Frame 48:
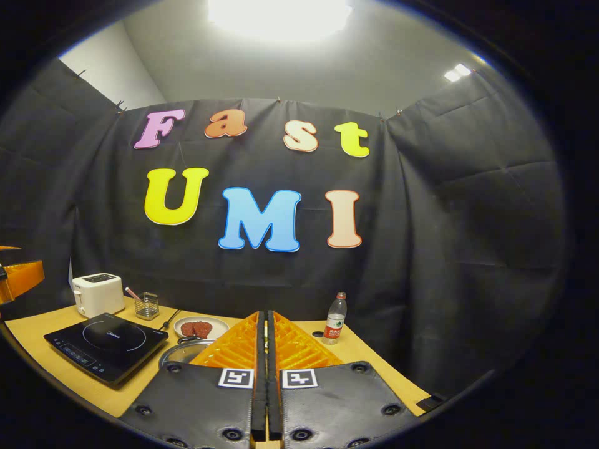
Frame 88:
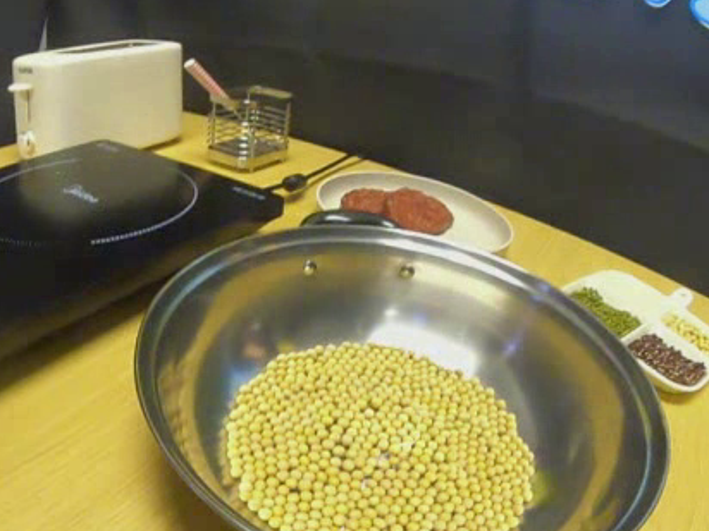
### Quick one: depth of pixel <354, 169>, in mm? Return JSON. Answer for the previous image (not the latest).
{"result_mm": 1006}

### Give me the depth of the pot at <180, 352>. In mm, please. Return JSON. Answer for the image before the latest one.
{"result_mm": 320}

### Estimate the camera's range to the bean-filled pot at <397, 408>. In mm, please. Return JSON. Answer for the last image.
{"result_mm": 305}

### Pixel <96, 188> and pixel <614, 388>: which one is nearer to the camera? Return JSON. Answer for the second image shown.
{"result": "pixel <614, 388>"}

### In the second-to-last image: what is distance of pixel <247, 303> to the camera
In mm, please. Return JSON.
{"result_mm": 797}

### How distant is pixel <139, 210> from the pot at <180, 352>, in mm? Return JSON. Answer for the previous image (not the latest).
{"result_mm": 794}

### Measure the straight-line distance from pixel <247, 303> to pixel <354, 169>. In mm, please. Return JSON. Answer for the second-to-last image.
{"result_mm": 915}

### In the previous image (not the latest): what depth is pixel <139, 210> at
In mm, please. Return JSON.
{"result_mm": 748}

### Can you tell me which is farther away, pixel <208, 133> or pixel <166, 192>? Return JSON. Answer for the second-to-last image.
{"result": "pixel <208, 133>"}

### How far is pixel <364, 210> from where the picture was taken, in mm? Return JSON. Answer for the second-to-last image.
{"result_mm": 963}

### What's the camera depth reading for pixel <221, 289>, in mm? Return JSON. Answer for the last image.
{"result_mm": 300}

